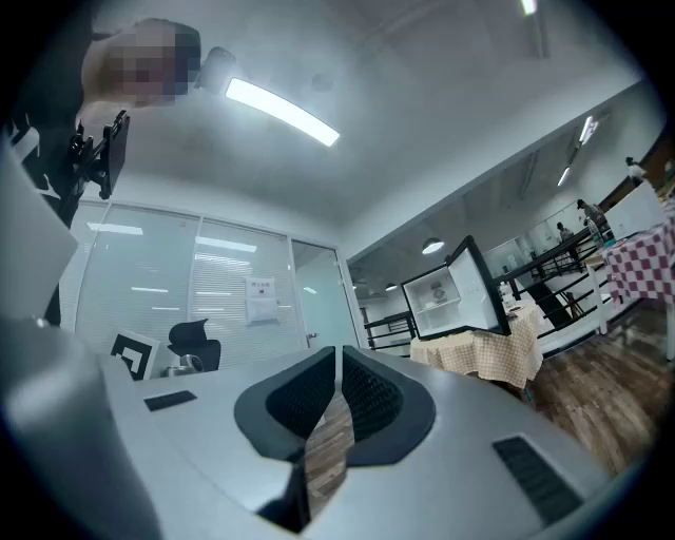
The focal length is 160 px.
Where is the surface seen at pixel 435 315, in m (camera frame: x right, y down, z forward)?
(0.805, 0.374, 1.178)

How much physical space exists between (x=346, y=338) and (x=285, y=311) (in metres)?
1.012

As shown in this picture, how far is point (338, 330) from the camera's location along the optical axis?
2.160 metres

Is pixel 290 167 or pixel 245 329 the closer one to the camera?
pixel 245 329

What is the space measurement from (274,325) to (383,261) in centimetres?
397.5

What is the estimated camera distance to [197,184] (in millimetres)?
1481

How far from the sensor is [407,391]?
5.2 centimetres

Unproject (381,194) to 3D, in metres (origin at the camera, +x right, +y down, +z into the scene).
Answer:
(0.726, -1.267, 2.467)

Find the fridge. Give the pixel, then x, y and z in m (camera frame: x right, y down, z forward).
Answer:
(449, 294), at (0.881, 0.190, 1.101)

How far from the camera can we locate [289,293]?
5.963 feet

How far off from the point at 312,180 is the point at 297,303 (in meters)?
2.100

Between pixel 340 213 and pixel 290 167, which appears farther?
pixel 340 213

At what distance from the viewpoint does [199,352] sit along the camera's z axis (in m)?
0.675

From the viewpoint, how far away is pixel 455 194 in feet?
5.471

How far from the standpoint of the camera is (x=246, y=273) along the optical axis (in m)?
1.557

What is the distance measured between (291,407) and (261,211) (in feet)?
7.729

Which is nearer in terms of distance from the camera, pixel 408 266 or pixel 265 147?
pixel 265 147

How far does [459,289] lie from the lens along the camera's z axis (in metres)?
0.839
